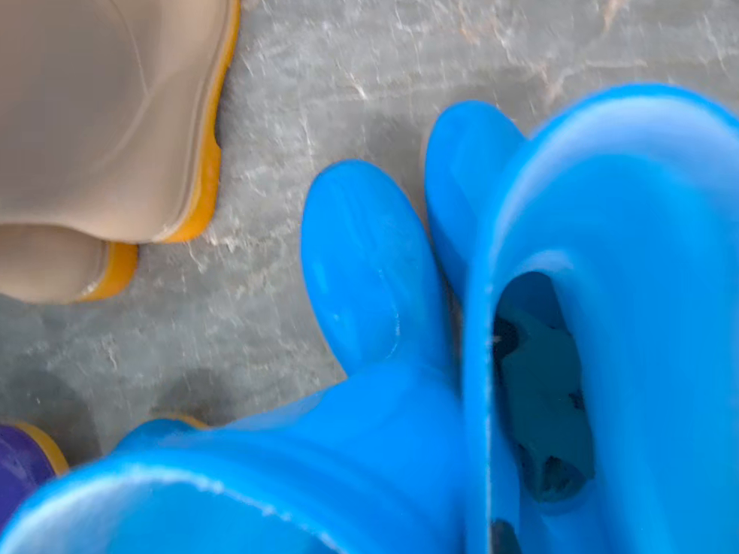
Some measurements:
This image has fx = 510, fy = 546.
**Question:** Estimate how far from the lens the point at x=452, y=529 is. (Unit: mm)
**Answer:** I'd say 80 mm.

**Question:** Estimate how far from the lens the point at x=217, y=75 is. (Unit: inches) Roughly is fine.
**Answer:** Depth: 15 in.

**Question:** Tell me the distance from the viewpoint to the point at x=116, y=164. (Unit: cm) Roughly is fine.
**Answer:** It's roughly 31 cm from the lens.

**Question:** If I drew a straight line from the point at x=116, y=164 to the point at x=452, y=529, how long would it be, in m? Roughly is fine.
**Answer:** approx 0.29 m

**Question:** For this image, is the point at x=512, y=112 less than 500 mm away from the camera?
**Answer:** Yes.

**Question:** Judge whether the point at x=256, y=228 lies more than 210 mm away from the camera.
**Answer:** Yes.

